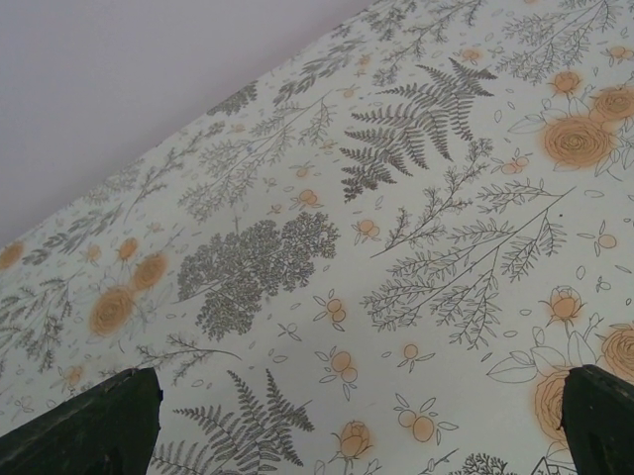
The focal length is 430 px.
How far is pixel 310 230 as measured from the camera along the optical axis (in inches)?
12.48

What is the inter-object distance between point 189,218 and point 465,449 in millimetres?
269

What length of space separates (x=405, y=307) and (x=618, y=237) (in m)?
0.131

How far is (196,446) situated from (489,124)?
0.294 metres

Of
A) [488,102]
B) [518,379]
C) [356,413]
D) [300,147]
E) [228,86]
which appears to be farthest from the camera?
[228,86]

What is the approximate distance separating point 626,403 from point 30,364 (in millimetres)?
401

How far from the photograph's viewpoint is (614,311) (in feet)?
0.712

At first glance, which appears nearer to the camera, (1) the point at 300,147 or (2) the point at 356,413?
(2) the point at 356,413

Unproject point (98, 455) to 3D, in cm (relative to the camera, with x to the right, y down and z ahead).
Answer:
(-3.8, 3.9, 7.9)

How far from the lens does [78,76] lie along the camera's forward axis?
1.227ft

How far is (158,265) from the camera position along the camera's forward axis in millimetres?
354

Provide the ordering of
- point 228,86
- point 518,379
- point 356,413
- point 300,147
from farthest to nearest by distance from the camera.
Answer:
point 228,86 > point 300,147 > point 356,413 > point 518,379

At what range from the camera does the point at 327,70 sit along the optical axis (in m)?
0.401

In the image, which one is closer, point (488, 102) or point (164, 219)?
point (488, 102)

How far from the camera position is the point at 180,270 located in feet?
1.125

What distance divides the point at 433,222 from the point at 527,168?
0.239ft

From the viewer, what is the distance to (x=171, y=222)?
37.4cm

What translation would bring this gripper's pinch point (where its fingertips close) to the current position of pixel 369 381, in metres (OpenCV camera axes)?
(0.022, 0.050, 0.153)

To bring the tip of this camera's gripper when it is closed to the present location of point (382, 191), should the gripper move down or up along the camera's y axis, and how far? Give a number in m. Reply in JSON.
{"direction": "up", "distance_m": 0.068}

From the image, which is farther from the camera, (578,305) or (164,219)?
(164,219)

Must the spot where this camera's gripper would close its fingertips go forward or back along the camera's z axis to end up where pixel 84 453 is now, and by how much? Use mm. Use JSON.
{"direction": "back", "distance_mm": 20}

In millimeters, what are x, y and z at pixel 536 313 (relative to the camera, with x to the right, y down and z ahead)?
(124, 43, 231)

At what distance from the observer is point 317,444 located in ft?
0.792

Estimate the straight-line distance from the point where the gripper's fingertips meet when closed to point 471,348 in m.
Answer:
0.163

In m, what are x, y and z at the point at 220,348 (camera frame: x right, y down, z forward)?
(-0.064, 0.075, 0.295)

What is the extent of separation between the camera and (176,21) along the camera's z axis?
1.233 feet
